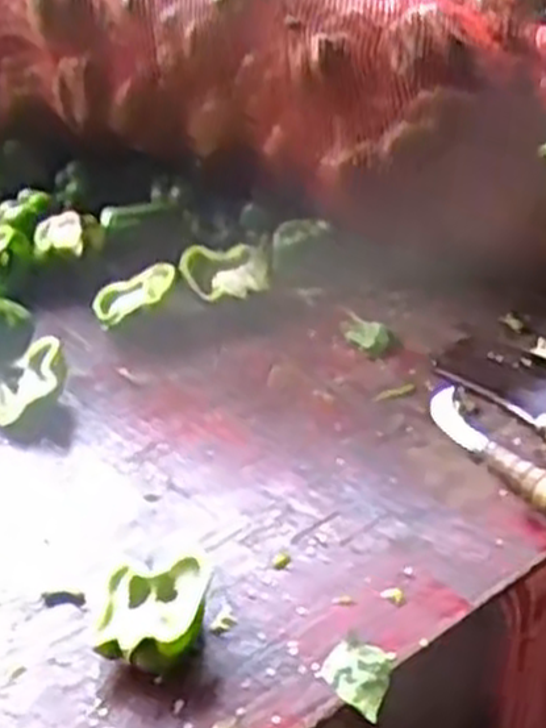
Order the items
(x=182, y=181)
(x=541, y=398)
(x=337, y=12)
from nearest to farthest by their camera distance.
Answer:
(x=541, y=398) < (x=337, y=12) < (x=182, y=181)

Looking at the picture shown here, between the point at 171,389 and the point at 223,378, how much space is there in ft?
0.149

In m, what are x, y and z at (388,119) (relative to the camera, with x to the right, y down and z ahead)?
(0.104, -0.218, 0.933)

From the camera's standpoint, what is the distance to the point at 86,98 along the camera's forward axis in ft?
3.560

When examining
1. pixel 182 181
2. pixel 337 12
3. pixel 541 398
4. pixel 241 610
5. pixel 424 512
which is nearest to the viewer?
pixel 241 610

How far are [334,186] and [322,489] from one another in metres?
0.345

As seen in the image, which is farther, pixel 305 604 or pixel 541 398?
pixel 541 398

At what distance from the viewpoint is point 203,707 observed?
581 mm

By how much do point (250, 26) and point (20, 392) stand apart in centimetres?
39.6

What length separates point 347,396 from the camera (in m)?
0.853

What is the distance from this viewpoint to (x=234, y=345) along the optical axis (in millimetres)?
926

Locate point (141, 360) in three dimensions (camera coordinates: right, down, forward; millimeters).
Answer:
(-115, -3, 915)

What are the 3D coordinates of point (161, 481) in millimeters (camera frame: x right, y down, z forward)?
(-82, 87, 766)

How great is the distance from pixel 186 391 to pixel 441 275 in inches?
12.10

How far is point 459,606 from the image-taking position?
24.90 inches

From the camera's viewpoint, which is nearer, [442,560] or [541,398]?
[442,560]

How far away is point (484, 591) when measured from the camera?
0.645 metres

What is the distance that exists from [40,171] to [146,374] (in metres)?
0.411

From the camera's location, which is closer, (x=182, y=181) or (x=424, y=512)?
(x=424, y=512)

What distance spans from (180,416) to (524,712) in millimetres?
375

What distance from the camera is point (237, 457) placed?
788 mm

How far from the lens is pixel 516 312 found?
3.088 feet

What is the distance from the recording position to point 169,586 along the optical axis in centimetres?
62.4
